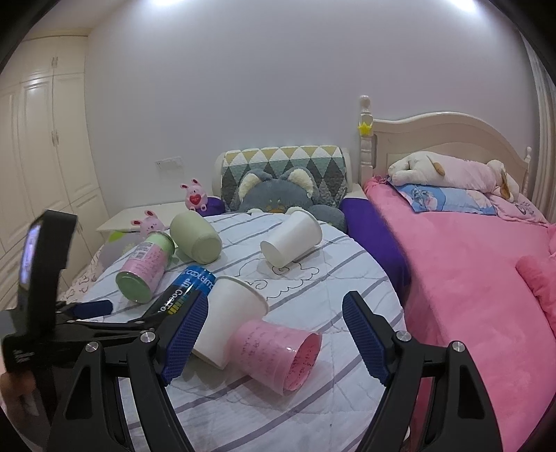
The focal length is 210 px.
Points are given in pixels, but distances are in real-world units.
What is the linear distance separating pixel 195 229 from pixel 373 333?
1.113 feet

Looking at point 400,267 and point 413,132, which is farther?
point 413,132

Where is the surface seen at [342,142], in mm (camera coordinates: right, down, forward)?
(387, -544, 1092)

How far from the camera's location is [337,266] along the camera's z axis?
33.1 cm

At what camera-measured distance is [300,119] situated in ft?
3.49

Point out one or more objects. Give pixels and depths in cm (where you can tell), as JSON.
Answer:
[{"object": "pink cup", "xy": [278, 355], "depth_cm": 15.5}, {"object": "white paper cup", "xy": [233, 320], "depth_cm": 19.7}, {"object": "grey plush cushion", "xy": [278, 195], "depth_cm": 95.5}, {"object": "table", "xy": [313, 299], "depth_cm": 27.7}, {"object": "pink bed", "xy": [469, 278]}]

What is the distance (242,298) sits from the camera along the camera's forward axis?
0.694 ft

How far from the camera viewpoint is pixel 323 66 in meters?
0.87

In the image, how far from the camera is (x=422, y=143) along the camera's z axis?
95.8 cm

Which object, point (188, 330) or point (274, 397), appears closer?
point (188, 330)

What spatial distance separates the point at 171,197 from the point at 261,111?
0.89 metres

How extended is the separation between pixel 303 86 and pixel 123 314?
1243mm

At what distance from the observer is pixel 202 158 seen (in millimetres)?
1262

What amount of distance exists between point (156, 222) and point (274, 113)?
86.2 cm

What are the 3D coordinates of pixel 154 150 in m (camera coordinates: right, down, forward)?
(-0.860, -0.626, 1.265)

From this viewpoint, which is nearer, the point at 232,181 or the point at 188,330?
the point at 188,330

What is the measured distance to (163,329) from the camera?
80mm

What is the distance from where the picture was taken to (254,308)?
0.704 ft
